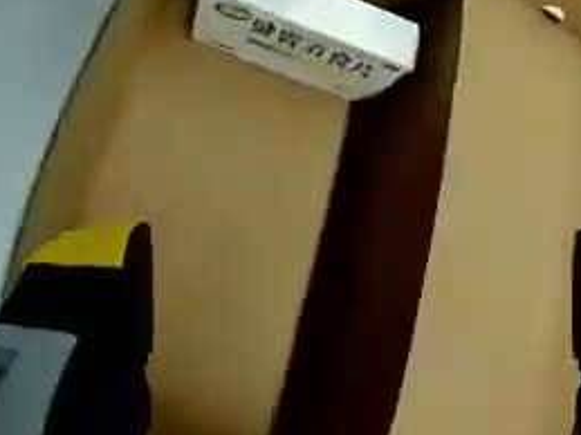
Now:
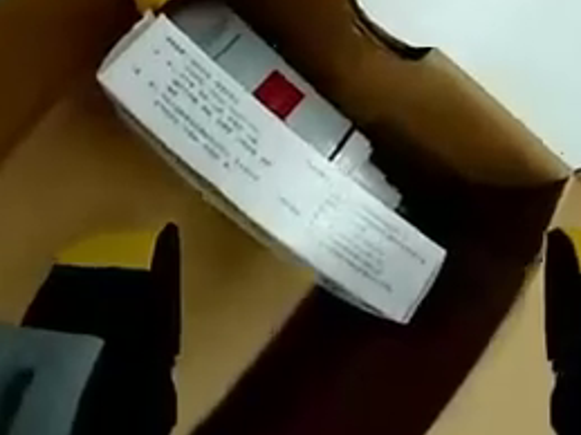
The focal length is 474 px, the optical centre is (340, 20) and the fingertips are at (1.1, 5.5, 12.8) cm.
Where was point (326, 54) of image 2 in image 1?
out of view
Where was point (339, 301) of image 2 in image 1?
[370, 98]
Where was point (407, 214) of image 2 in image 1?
[387, 9]
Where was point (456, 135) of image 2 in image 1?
out of view
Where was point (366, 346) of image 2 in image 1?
[396, 107]
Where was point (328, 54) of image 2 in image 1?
out of view
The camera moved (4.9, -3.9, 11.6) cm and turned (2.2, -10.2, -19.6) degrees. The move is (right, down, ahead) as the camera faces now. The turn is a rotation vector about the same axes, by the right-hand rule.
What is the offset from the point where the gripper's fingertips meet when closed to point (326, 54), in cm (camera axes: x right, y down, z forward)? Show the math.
Match in image 1: out of view, so can't triangulate
Estimated depth ≈ 15.7 cm
Right of the camera = (x − centre x) × depth / focal length = (326 − 340) × 15.7 / 474 = -0.5 cm
Down from the camera = (y − centre y) × depth / focal length = (54 − 20) × 15.7 / 474 = 1.1 cm
From the fingertips = (right, down, depth) − fingertips = (-0.5, 1.1, 15.7) − (1.1, 5.5, 12.8) = (-1.6, -4.4, 2.9) cm
Between the fingers? no
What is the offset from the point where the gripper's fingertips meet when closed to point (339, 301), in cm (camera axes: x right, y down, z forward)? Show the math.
Match in image 1: (370, 98)
Lens distortion: too large to triangulate
Estimated depth ≈ 16.8 cm
Right of the camera ≈ 0.0 cm
Down from the camera ≈ 11.4 cm
From the fingertips = (right, down, depth) − fingertips = (0.0, 11.4, 16.8) − (1.1, 5.5, 12.8) = (-1.1, 5.9, 4.0) cm
Between the fingers? no
